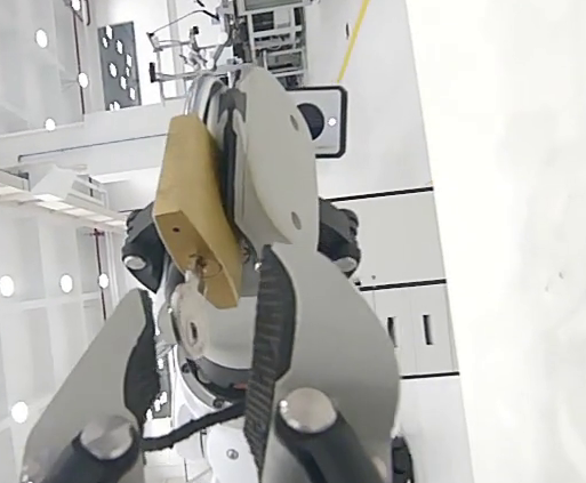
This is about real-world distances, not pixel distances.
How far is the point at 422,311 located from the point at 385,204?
0.437 metres

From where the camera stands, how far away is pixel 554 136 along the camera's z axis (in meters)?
0.405

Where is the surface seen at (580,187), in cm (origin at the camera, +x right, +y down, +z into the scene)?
(17.8, -3.3, 38.1)

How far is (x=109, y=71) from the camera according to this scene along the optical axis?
24.597 feet

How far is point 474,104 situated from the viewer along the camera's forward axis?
52.4 centimetres

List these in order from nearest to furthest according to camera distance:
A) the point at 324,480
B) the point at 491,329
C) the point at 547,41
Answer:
the point at 324,480 → the point at 547,41 → the point at 491,329

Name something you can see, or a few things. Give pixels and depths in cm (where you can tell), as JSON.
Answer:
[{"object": "padlock", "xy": [189, 207], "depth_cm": 19.8}, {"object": "silver key", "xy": [194, 322]}]

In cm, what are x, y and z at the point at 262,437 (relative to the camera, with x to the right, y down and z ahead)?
(-0.5, 4.2, 11.7)

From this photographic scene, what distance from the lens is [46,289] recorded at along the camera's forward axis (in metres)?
6.667

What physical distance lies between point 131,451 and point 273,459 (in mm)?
29

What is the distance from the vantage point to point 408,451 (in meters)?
3.241

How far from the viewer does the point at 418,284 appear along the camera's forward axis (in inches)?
88.26

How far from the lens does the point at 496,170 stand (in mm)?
493

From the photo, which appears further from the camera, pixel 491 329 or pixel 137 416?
pixel 491 329

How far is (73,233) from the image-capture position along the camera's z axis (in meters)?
7.329

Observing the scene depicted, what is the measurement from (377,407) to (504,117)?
405mm

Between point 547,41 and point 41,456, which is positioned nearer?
point 41,456
